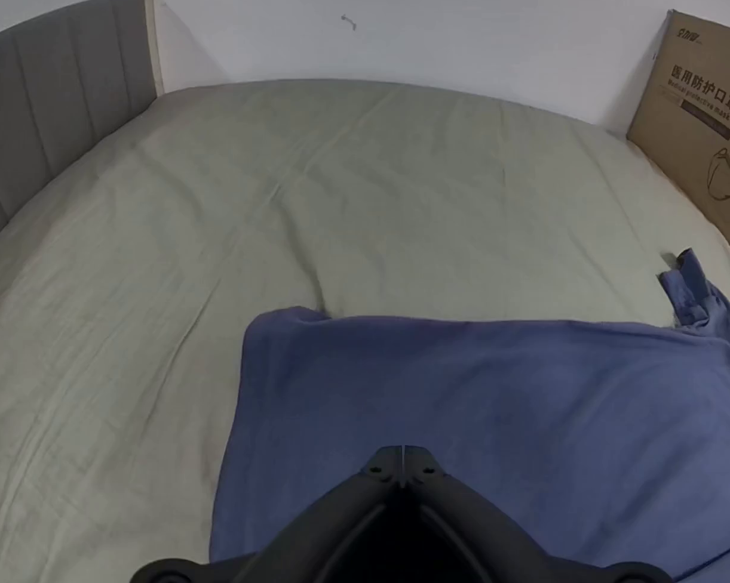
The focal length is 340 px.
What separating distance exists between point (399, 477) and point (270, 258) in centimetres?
26.5

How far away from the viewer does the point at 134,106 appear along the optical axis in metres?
0.713

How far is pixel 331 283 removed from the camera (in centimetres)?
29.7

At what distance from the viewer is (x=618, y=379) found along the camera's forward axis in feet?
0.737

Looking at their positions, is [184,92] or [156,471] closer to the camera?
[156,471]

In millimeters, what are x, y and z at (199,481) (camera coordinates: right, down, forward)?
(-108, 118, 178)

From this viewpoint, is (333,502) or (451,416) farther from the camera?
(451,416)

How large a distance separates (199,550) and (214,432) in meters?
0.079

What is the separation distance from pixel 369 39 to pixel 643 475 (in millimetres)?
1032

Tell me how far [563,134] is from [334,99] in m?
0.542

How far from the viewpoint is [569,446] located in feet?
0.631

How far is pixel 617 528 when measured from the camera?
14.5cm

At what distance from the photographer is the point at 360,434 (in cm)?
19.6

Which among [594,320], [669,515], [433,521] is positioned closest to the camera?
[433,521]

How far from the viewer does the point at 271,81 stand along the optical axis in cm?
80.2

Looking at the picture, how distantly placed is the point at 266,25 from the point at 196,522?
1.053 m

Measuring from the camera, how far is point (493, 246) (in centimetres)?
34.2

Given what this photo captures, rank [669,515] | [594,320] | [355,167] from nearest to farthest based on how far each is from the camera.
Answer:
[669,515] < [594,320] < [355,167]

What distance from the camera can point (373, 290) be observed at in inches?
11.48

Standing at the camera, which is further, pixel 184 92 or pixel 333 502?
pixel 184 92

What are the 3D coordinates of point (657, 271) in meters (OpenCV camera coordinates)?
(0.385, -0.031, 0.338)

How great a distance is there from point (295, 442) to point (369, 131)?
502 mm

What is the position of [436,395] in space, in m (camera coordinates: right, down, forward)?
(0.046, 0.069, 0.213)
